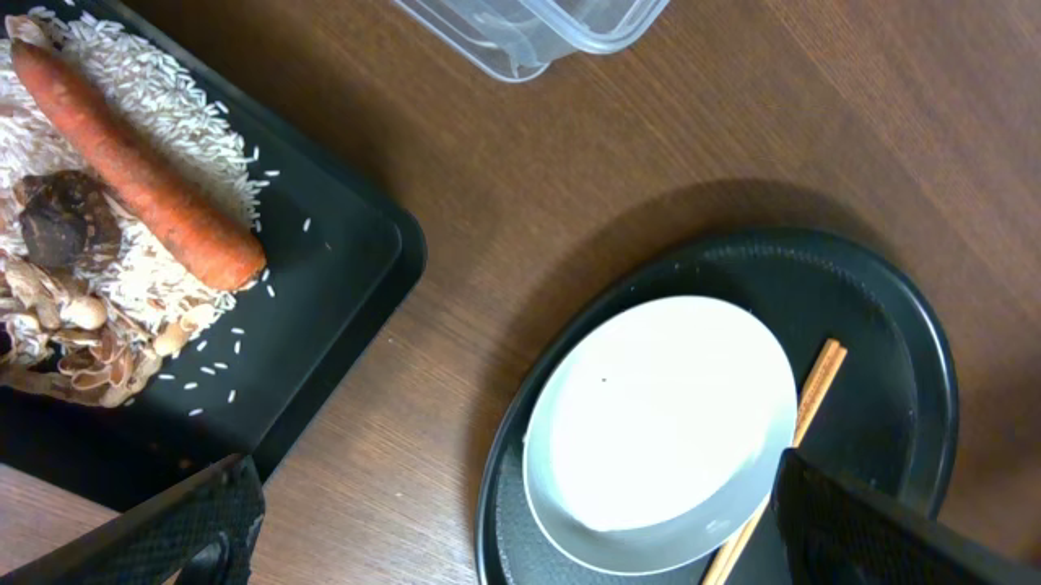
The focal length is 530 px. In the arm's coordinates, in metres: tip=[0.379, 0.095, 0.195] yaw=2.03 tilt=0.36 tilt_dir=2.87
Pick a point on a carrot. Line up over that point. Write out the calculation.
Carrot: pixel (212, 244)
Going straight down, the gripper lands at: (427, 286)
Offset right in the picture ≈ -0.094 m
Offset up in the picture ≈ 0.029 m
Picture right, in the arm's axes = (cos(yaw), sin(yaw)) = (cos(2.03), sin(2.03)) = (-0.443, 0.896)
Picture up, in the arm's axes = (-sin(yaw), cos(yaw)) = (-0.896, -0.443)
Move = offset right * picture right + offset up * picture up = -0.094 * (-0.443, 0.896) + 0.029 * (-0.896, -0.443) = (0.016, -0.097) m
New position = tip + move = (0.379, 0.095) + (0.016, -0.097) = (0.395, -0.002) m
Length of the move = sqrt(0.016^2 + (-0.097)^2) = 0.098 m
Lined up already (within 0.02 m)? 0.098 >= 0.02, so no
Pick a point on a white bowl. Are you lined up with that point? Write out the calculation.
White bowl: pixel (662, 423)
Going straight down, the gripper lands at: (427, 286)
Offset right in the picture ≈ 0.149 m
Offset up in the picture ≈ -0.094 m
Picture right, in the arm's axes = (cos(yaw), sin(yaw)) = (cos(2.03), sin(2.03)) = (-0.443, 0.896)
Picture up, in the arm's axes = (-sin(yaw), cos(yaw)) = (-0.896, -0.443)
Move = offset right * picture right + offset up * picture up = 0.149 * (-0.443, 0.896) + (-0.094) * (-0.896, -0.443) = (0.018, 0.175) m
New position = tip + move = (0.379, 0.095) + (0.018, 0.175) = (0.397, 0.270) m
Length of the move = sqrt(0.018^2 + 0.175^2) = 0.176 m
Lined up (within 0.02 m)? 0.176 >= 0.02, so no
